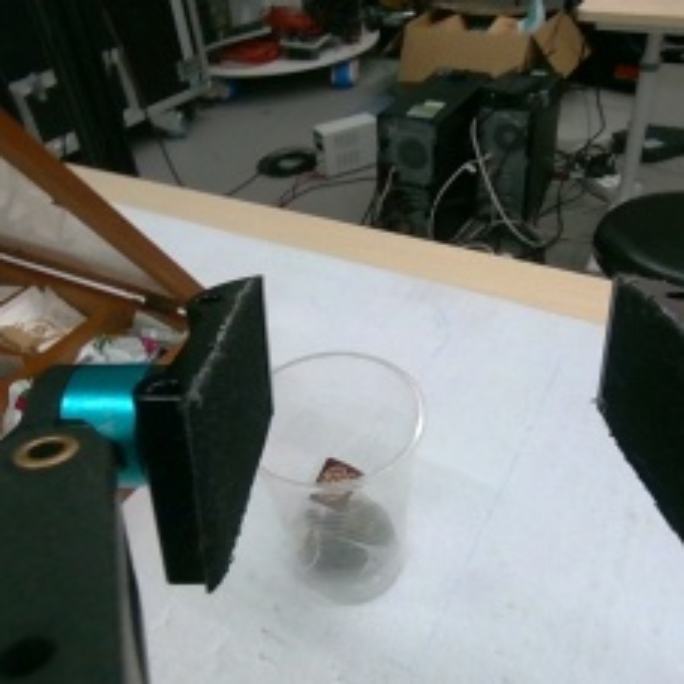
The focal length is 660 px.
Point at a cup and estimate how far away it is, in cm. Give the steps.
Pixel: (348, 423)
Edges: (321, 596), (354, 354)
Span in the image = √((354 - 321)² + (596 - 354)²) = 244 px
Physical span ≈ 10.4 cm
Depth = focal length · physical span / span in the image = 660 · 10.4 / 244 = 28.1 cm
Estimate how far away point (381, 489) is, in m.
0.230
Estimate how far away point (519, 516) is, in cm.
31.4
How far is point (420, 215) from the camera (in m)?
1.737
